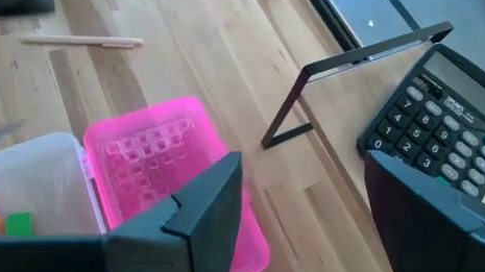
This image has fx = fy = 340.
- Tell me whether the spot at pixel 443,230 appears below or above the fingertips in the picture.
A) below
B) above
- A
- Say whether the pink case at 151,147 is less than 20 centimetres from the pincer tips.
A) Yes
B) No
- B
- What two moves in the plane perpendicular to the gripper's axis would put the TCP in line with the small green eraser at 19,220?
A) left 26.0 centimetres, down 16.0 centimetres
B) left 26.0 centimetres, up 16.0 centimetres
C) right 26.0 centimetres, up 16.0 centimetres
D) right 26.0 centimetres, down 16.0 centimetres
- A
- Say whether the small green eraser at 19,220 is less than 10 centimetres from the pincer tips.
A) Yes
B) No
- B
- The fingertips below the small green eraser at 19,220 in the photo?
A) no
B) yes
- A
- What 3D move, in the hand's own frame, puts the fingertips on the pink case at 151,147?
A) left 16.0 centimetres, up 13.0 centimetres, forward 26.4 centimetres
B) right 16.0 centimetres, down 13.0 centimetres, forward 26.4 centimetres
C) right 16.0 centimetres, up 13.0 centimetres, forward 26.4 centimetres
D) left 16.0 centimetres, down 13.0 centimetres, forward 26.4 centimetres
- D
